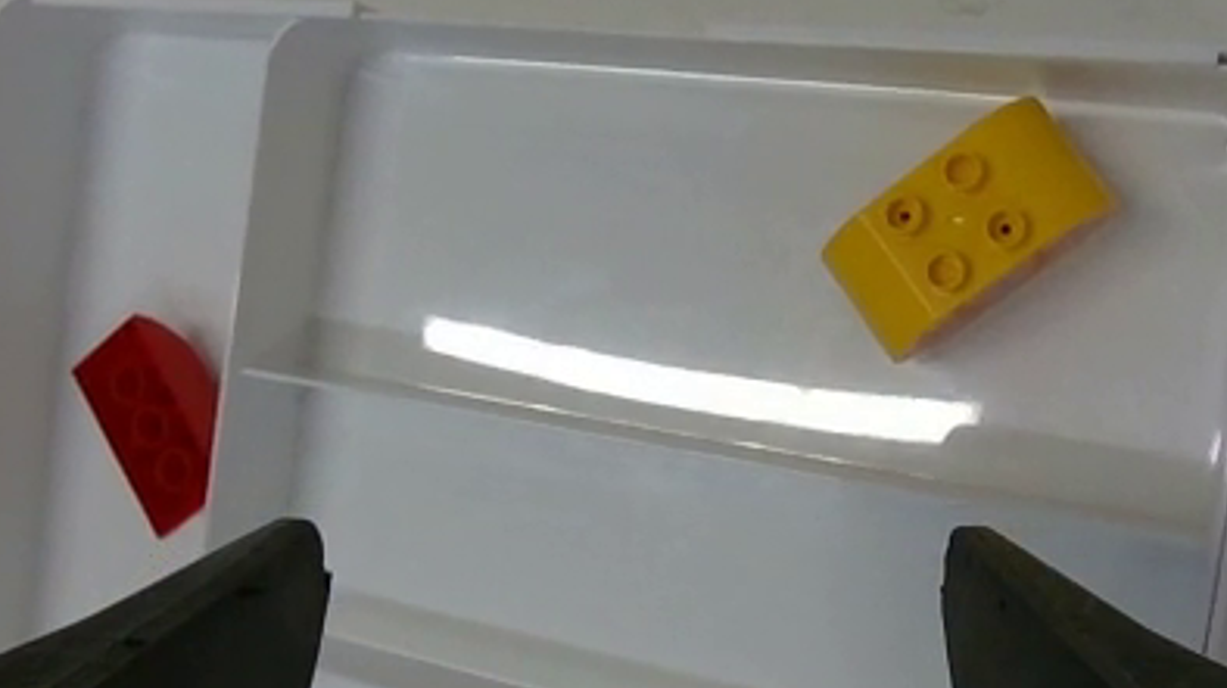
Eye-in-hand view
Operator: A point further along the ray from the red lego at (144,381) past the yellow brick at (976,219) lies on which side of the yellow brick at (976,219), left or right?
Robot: Right.
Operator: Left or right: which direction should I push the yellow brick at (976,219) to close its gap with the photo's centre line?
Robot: Left.
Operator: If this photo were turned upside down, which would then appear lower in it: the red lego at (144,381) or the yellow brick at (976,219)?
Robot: The yellow brick.
